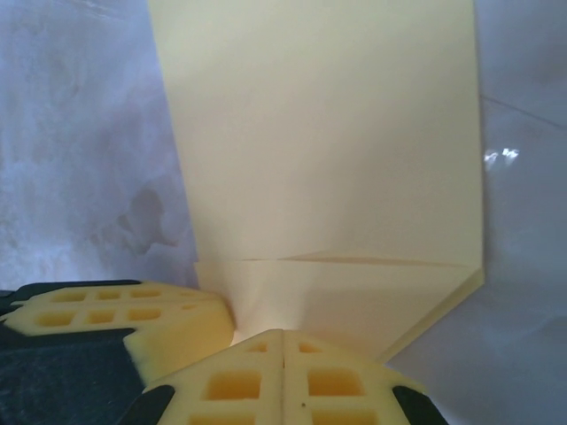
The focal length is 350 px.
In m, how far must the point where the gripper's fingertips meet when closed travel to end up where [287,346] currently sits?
0.015

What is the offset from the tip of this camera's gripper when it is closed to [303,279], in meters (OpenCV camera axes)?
(0.005, -0.017, 0.009)

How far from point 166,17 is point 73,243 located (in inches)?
5.66

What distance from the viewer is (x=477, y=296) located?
0.250 feet

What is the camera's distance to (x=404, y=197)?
0.082 m

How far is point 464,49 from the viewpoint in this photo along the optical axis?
70 millimetres

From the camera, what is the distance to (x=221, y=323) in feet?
0.390

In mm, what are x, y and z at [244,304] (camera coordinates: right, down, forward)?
(-14, 31, 122)

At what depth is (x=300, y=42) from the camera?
0.091 metres

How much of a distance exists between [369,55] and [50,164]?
0.198 meters

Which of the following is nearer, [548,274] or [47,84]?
[548,274]

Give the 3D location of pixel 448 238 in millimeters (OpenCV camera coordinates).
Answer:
(37, 5, 78)

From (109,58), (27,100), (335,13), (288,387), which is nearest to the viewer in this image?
(288,387)

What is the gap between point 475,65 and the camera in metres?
0.069

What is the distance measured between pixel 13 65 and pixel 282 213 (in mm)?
212

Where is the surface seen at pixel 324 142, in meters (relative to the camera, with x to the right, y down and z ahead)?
(0.011, -0.020, 0.092)

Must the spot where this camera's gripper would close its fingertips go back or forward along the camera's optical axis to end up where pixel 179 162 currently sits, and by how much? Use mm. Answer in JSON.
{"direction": "forward", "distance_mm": 37}

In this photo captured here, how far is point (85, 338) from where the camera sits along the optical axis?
85 mm

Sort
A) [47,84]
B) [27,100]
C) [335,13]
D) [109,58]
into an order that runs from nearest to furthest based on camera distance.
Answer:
[335,13] → [109,58] → [47,84] → [27,100]

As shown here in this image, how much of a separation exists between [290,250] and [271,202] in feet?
0.051

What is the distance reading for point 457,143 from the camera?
73 mm

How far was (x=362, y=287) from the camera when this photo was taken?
0.092 metres

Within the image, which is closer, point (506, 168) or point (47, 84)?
point (506, 168)

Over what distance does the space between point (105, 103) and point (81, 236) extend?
0.081 m

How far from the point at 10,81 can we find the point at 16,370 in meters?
0.215

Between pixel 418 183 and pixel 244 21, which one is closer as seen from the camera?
pixel 418 183

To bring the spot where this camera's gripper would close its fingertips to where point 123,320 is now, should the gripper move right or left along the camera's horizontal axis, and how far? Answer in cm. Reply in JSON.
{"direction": "left", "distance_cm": 4.7}
